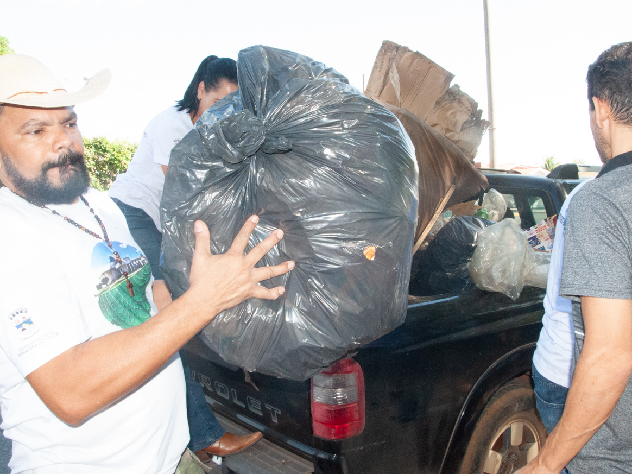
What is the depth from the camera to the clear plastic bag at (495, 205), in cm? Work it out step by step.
Edge pixels: (494, 188), (494, 221)
Actual size across the line of sight ≈ 21.5 cm
Apparent size = 221 − 188 = 33 px
Focal length ≈ 540 px
Depth = focal length × actual size / apparent size = 540 × 21.5 / 33 = 351.8 cm
